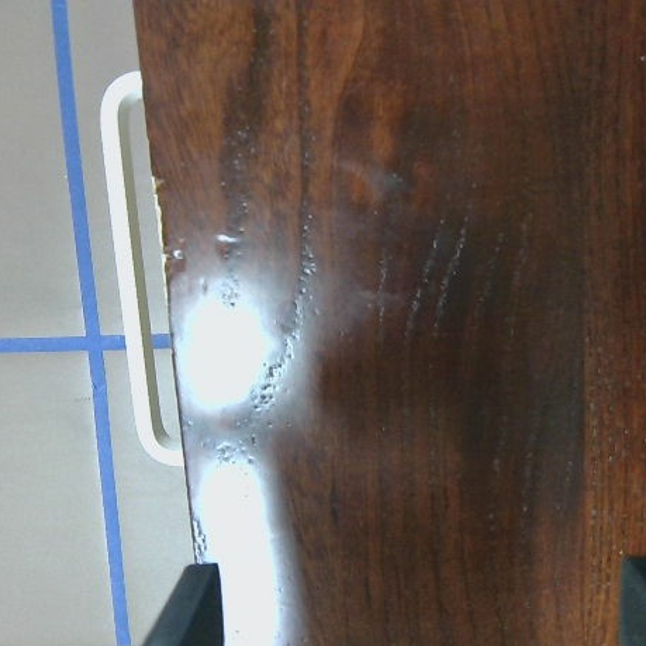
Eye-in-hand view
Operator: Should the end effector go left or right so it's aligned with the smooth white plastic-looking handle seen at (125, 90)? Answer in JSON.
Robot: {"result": "left"}
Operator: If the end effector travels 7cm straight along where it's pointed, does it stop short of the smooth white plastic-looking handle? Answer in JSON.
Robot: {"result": true}
